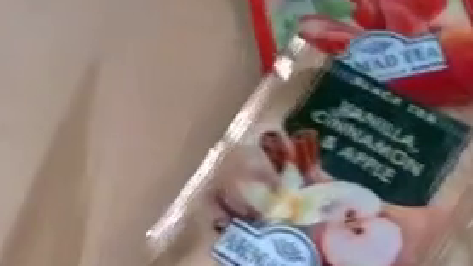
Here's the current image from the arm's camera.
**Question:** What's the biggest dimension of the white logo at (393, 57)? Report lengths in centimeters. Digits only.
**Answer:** 2.7

